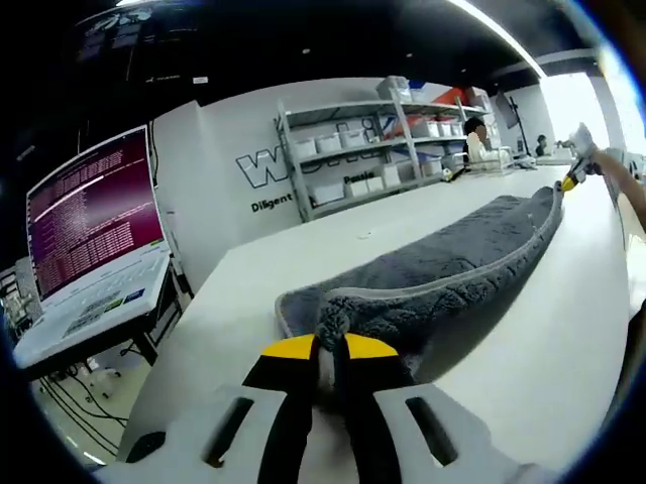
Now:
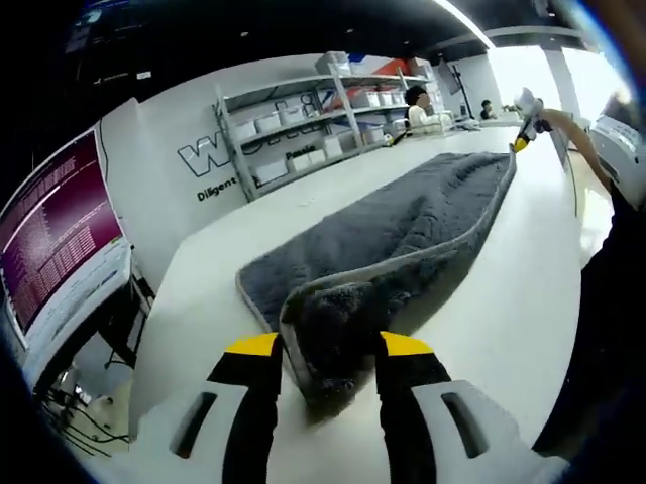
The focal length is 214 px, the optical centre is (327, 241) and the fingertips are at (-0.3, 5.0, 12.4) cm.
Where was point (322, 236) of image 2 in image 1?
[377, 276]
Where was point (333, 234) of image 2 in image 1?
[390, 278]
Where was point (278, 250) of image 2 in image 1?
[327, 283]
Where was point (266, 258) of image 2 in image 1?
[312, 291]
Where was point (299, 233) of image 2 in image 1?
[353, 268]
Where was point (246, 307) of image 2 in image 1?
[282, 334]
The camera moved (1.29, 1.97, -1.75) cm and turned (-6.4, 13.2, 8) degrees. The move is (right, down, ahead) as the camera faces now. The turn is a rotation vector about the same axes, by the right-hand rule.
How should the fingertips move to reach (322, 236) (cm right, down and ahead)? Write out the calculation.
Match in image 1: (377, 276)
Lens distortion: too large to triangulate
Depth by eye ≈ 32.9 cm
Right of the camera = (x − centre x) × depth ÷ focal length = (322 − 327) × 32.9 ÷ 214 = -0.8 cm
Down from the camera = (y − centre y) × depth ÷ focal length = (236 − 241) × 32.9 ÷ 214 = -0.8 cm
Offset = (right, down, depth) − fingertips = (-0.8, -0.8, 32.9) − (-0.3, 5.0, 12.4) = (-0.5, -5.8, 20.5) cm
Is that point where the fingertips would close? no
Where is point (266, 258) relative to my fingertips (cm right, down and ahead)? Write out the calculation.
Match in image 1: (312, 291)
Lens distortion: small
With the camera's turn undone = (312, 291) rotated by (6.4, -13.2, -8) degrees = (267, 273)
Shift in y = 273 − 258 = 15 px
Pixels from centre = 273 − 241 = 32 px
Depth = (focal length × move down − pixels from centre × move ahead) ÷ shift = (214 × 1.97 − 32 × (-1.75)) ÷ 15 = (421.58 − (-56)) ÷ 15 = 477.58 ÷ 15 = 31.8 cm
Right of the camera ≈ -9.3 cm
Down from the camera ≈ 2.7 cm
Offset = (right, down, depth) − fingertips = (-9.3, 2.7, 31.8) − (-0.3, 5.0, 12.4) = (-9.0, -2.3, 19.4) cm
Is that point where the fingertips would close? no
